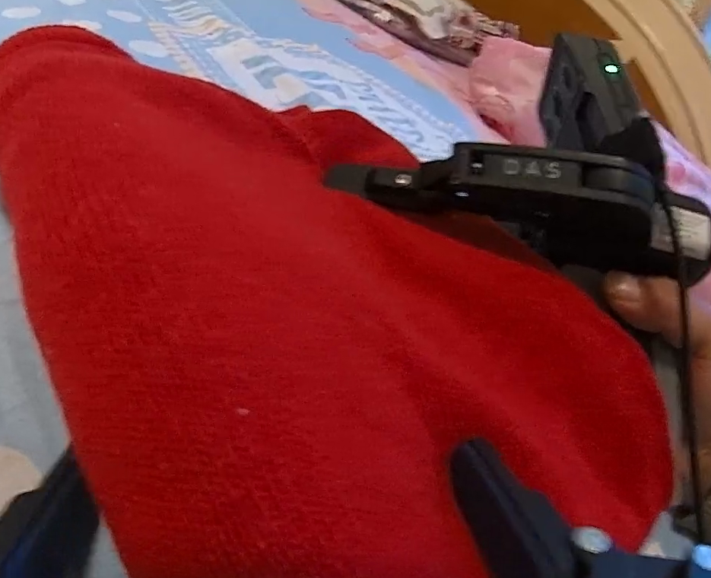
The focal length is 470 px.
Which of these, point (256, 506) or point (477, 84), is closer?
point (256, 506)

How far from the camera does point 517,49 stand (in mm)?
573

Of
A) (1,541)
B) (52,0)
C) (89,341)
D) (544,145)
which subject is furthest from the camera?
(544,145)

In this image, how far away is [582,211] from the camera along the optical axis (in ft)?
0.548

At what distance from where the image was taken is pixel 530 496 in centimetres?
8.6

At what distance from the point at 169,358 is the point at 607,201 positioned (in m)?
0.160

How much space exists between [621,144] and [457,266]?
10.3cm

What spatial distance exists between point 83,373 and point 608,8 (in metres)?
1.164

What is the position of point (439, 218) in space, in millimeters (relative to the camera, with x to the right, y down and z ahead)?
(38, -32, 207)

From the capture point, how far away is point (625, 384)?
0.134m

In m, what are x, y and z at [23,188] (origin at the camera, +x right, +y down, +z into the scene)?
(-0.084, -0.028, 0.096)

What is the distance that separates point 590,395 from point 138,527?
0.436 feet

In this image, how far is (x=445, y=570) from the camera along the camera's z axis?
0.080 meters

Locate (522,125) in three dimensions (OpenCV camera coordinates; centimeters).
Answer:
(22.5, -21.4, 56.0)

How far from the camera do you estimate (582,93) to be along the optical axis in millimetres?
183

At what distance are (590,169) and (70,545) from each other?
20.2cm

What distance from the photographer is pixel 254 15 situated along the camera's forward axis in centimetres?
45.2

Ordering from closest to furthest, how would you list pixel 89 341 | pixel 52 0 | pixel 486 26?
1. pixel 89 341
2. pixel 52 0
3. pixel 486 26

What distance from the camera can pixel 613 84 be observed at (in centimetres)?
18.1

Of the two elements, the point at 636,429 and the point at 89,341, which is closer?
the point at 89,341

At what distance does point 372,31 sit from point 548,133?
0.601 meters

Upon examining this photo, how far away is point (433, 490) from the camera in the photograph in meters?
0.095

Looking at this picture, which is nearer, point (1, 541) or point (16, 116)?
point (1, 541)
